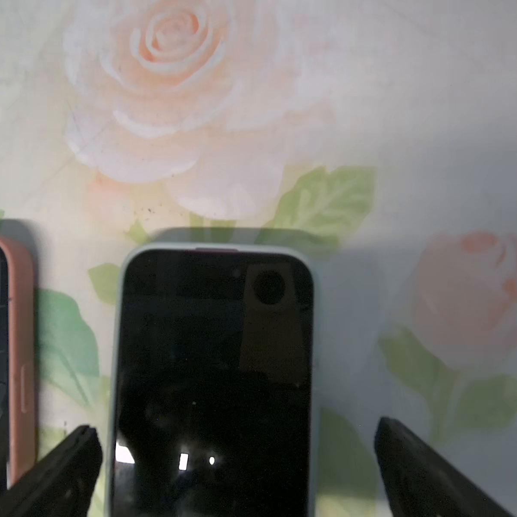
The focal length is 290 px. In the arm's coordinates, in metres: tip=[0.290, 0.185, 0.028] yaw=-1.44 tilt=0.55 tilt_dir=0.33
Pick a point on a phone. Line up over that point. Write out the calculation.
Phone: at (213, 431)
Where the gripper would land: (232, 430)
Offset right in the image ≈ -0.007 m
Offset up in the image ≈ -0.001 m
Image right, in the arm's axes = (cos(yaw), sin(yaw)) = (cos(-1.44), sin(-1.44)) = (0.130, -0.991)
Image up, in the arm's axes = (-sin(yaw), cos(yaw)) = (0.991, 0.130)
Move = offset right × image right + offset up × image up = -0.007 × (0.130, -0.991) + (-0.001) × (0.991, 0.130) = (-0.002, 0.007) m
Goal = tip + move = (0.290, 0.185) + (-0.002, 0.007) = (0.288, 0.192) m
Length of the move = √((-0.002)² + 0.007²) = 0.007 m
Lined up to begin with (within 0.02 m)? 0.007 < 0.02, so yes
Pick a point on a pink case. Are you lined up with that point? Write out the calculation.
Pink case: at (20, 264)
Where the gripper would land: (232, 430)
Offset right in the image ≈ -0.086 m
Offset up in the image ≈ 0.053 m
Image right, in the arm's axes = (cos(yaw), sin(yaw)) = (cos(-1.44), sin(-1.44)) = (0.130, -0.991)
Image up, in the arm's axes = (-sin(yaw), cos(yaw)) = (0.991, 0.130)
Move = offset right × image right + offset up × image up = -0.086 × (0.130, -0.991) + 0.053 × (0.991, 0.130) = (0.041, 0.092) m
Goal = tip + move = (0.290, 0.185) + (0.041, 0.092) = (0.331, 0.277) m
Length of the move = √(0.041² + 0.092²) = 0.101 m
Lined up (within 0.02 m)? 0.101 ≥ 0.02, so no
